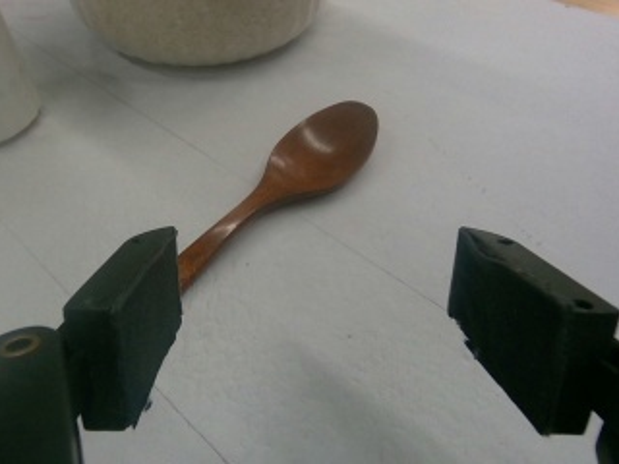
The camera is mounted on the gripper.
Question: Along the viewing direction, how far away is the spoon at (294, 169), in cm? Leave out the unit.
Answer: 19.4

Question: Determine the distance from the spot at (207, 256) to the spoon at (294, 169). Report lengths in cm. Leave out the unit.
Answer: 5.8

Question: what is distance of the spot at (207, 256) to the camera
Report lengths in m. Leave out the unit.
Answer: 0.169

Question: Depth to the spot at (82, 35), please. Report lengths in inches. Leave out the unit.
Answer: 11.1

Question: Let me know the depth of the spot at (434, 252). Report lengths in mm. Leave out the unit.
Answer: 185

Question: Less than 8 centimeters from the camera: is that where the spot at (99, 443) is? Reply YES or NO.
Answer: NO

